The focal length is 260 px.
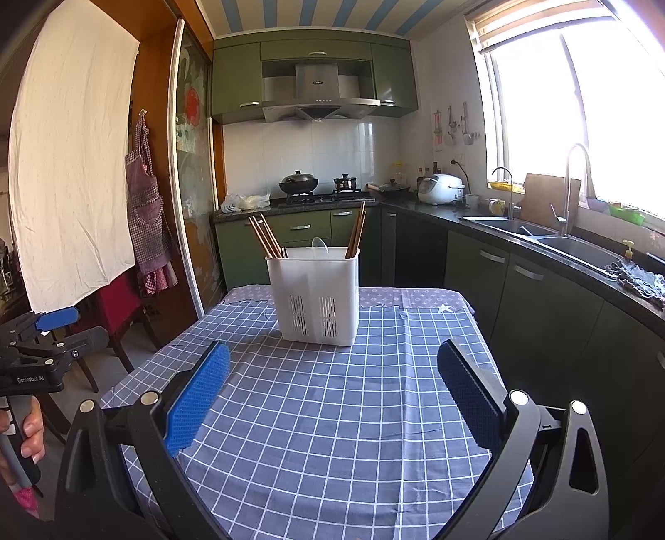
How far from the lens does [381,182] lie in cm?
238.2

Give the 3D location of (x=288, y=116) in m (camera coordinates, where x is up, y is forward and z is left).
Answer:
(1.393, 1.932, 0.374)

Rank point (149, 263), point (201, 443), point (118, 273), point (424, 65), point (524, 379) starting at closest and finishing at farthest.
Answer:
point (201, 443), point (524, 379), point (118, 273), point (149, 263), point (424, 65)

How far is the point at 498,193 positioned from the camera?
4.339 ft

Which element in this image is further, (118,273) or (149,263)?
(149,263)

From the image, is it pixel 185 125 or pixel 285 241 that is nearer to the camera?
pixel 185 125

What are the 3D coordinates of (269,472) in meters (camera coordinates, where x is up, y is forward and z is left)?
(-0.214, 0.211, 0.067)

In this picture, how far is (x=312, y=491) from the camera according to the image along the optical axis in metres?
0.190

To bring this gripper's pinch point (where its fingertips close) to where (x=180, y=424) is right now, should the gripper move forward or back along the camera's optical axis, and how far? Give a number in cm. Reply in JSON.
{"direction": "back", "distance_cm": 6.5}

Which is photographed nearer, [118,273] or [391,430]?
[391,430]

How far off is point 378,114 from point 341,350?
94.71 inches

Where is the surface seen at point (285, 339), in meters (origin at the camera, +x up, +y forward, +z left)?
(-0.119, 0.454, 0.083)

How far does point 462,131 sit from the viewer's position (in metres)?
1.485

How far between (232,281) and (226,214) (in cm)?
53.0

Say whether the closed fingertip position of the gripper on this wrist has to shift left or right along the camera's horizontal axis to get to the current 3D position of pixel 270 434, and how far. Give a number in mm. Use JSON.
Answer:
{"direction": "left", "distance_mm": 75}

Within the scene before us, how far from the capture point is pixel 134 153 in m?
0.978

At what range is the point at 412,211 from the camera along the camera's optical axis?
1417 millimetres

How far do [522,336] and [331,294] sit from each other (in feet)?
2.424

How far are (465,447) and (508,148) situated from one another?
5.710ft

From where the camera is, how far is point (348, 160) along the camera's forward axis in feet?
7.436

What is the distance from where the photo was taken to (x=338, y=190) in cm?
210.9

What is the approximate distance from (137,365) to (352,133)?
8.696ft

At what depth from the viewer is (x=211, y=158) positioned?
5.721ft

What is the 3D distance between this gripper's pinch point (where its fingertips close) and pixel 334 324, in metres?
0.287

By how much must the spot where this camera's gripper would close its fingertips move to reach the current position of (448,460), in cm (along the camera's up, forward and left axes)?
(-16.8, 7.4, -12.8)

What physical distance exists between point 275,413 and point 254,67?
7.454 feet

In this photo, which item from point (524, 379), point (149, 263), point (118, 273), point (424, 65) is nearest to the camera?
point (524, 379)
